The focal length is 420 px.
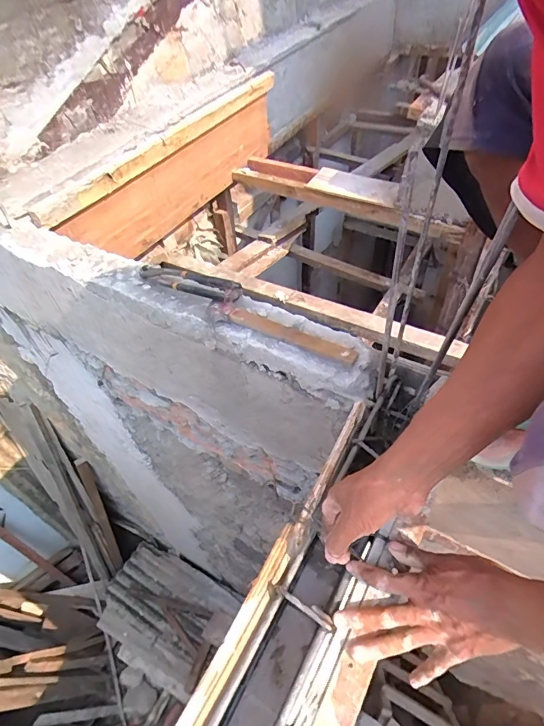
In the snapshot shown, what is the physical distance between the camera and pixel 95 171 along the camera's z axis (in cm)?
119.2

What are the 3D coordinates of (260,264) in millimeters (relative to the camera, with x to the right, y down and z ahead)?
(-53, -456, 1946)

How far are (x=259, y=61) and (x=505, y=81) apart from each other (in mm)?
1874

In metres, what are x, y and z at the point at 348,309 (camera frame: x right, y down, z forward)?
(0.273, -0.191, 1.498)

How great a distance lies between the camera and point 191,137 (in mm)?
1482

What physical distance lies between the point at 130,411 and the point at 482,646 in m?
1.15

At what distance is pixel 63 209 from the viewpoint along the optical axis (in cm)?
111.0

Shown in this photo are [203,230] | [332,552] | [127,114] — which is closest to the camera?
[332,552]

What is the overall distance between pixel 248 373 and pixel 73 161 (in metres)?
0.98

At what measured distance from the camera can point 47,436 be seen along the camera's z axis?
2.37m

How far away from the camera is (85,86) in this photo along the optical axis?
1372 mm

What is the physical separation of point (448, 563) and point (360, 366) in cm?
30.6

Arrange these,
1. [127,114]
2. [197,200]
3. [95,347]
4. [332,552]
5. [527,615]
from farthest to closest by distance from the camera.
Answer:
[197,200] > [127,114] > [95,347] > [332,552] > [527,615]

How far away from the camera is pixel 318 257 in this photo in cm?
210.3

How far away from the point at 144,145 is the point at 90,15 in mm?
435

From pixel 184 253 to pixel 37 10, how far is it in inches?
37.25

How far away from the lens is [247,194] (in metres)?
2.23

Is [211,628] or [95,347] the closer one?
[95,347]

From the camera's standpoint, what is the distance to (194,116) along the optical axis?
5.048 ft

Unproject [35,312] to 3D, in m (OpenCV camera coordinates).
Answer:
(-0.630, -0.133, 1.116)

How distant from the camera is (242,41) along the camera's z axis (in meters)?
2.01

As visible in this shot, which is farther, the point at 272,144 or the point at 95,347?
the point at 272,144

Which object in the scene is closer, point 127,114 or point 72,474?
point 127,114
